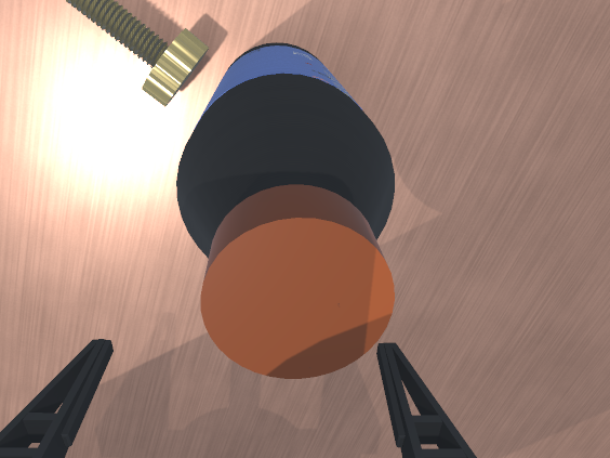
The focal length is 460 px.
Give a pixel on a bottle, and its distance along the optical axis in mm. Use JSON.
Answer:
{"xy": [289, 241], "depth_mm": 67}

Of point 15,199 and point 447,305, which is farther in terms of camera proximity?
point 447,305

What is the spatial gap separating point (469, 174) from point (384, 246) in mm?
54

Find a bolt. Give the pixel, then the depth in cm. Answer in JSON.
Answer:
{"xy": [141, 40], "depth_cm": 17.0}

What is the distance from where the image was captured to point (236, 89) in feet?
0.35

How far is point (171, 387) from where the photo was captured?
270 millimetres

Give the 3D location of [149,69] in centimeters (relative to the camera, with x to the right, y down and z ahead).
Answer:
(-6.5, -6.6, 19.2)

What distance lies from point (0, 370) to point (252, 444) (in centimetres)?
15.2

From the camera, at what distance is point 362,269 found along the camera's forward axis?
0.07 m

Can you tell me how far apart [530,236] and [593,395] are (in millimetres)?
135

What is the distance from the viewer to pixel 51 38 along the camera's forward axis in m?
0.18

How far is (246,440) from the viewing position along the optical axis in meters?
0.29

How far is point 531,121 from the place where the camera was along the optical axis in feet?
0.70

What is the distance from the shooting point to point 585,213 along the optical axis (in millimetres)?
239

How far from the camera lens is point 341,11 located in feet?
0.62

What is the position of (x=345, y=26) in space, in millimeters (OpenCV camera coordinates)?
(17, -83, 190)

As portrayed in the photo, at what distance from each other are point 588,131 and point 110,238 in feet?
0.77
